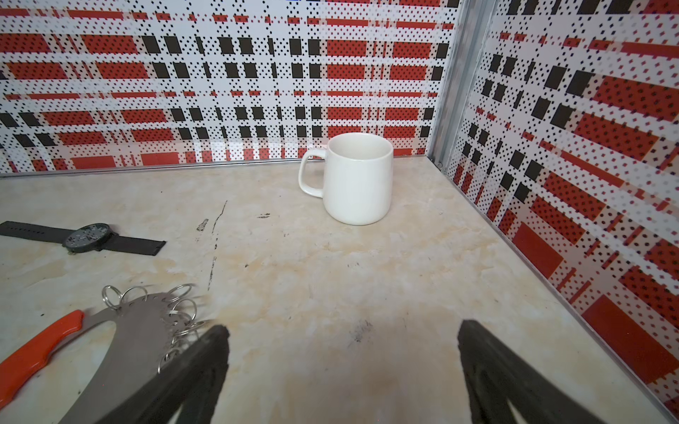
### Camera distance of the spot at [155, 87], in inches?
15.7 inches

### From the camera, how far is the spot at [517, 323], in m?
0.216 meters

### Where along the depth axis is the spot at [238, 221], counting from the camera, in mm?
311 millimeters

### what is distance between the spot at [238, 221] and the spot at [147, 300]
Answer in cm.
11.9 centimeters

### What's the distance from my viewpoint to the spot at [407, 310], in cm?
22.2 centimeters

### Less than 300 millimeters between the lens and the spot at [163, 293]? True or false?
true

